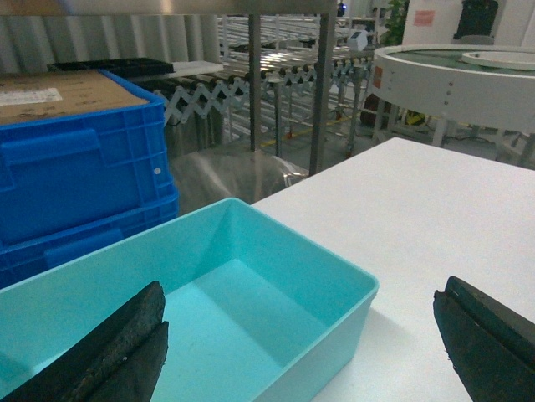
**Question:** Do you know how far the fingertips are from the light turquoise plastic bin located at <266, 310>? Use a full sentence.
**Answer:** The Euclidean distance from the gripper fingertips to the light turquoise plastic bin located at <266, 310> is 338 millimeters.

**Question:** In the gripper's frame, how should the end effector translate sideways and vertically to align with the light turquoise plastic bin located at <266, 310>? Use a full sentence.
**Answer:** The alignment correction needed for the light turquoise plastic bin located at <266, 310> in the end effector's frame is 18 millimeters to the left and 253 millimeters down.

